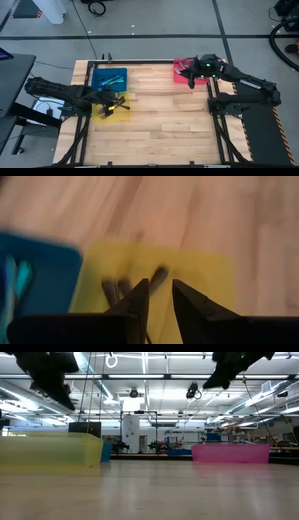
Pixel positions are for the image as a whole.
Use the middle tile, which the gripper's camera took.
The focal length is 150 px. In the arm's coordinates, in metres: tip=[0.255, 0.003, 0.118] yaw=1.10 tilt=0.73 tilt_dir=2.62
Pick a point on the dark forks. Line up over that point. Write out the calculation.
Dark forks: pixel (109, 290)
Spot straight below the gripper: (153, 306)
Error right in the picture ≈ -0.068 m
Error up in the picture ≈ 0.023 m
Picture right, in the arm's axes = (cos(yaw), sin(yaw)) = (cos(1.10), sin(1.10)) = (0.454, 0.891)
Picture up, in the arm's axes = (-sin(yaw), cos(yaw)) = (-0.891, 0.454)
Move = error right × picture right + error up × picture up = -0.068 × (0.454, 0.891) + 0.023 × (-0.891, 0.454) = (-0.051, -0.050) m
Target = tip + move = (0.255, 0.003) + (-0.051, -0.050) = (0.204, -0.047) m
Distance to move = √((-0.051)² + (-0.050)²) = 0.071 m
Already lined up (within 0.02 m)? 0.071 ≥ 0.02, so no
